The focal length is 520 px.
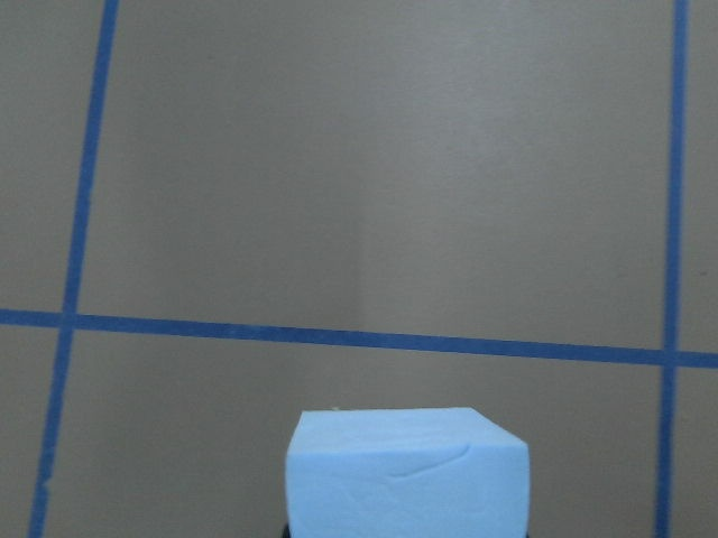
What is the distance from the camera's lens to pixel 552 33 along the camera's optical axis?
0.357m

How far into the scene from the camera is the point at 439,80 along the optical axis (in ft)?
1.157

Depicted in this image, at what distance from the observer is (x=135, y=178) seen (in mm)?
343

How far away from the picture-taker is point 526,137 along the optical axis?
349 millimetres

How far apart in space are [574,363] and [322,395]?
163mm

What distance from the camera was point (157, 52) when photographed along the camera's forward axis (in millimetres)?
352

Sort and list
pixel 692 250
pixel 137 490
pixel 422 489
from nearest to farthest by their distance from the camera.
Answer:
pixel 422 489 → pixel 137 490 → pixel 692 250

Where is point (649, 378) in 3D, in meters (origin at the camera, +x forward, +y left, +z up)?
(0.332, -0.186, -0.072)

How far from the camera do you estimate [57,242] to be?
338mm

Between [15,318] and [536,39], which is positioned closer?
[15,318]

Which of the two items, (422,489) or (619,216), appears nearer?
(422,489)

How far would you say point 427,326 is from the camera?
33.4 cm

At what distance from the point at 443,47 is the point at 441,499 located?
0.311 m

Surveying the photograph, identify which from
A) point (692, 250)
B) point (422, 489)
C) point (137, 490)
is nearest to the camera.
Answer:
point (422, 489)

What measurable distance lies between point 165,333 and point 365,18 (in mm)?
251

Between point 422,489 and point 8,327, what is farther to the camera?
point 8,327

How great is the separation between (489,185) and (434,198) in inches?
1.50

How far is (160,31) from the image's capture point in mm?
354

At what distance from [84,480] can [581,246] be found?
351 millimetres

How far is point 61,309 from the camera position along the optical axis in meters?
0.333

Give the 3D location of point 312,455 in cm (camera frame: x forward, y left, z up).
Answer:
(12.9, 1.2, -4.7)

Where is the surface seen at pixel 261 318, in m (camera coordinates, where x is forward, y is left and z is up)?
(0.334, 0.063, -0.033)

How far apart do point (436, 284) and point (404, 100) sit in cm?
12.7
